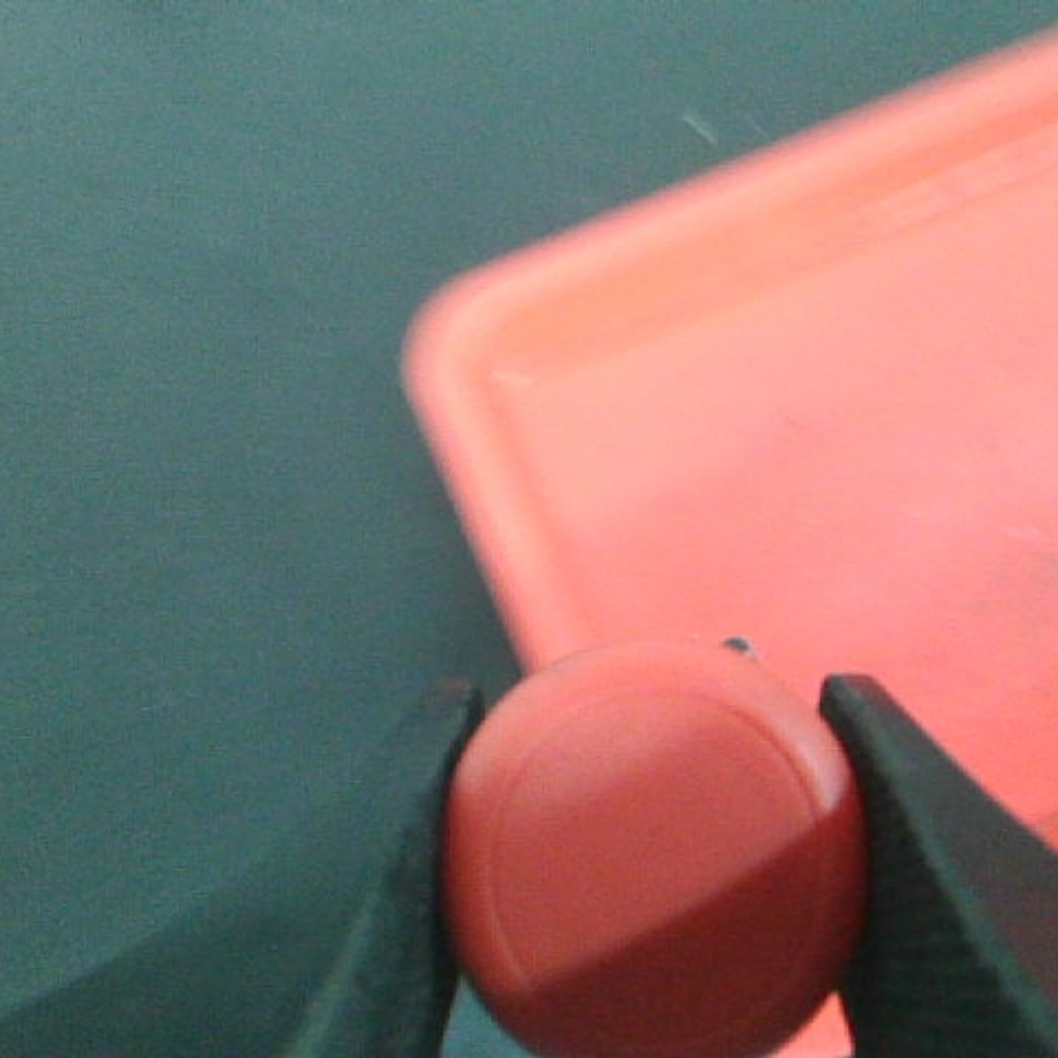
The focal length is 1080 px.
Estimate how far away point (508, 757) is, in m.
0.094
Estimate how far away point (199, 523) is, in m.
0.378
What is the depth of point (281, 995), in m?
0.065
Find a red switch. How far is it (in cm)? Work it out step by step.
Position in the image: (651, 862)
Edges: (444, 850), (862, 850)
Size in the image = 862 - 444 = 418 px
Physical size ~ 3.3 cm
Depth = focal length * physical size / size in the image = 1080 * 3.3 / 418 = 8.5 cm
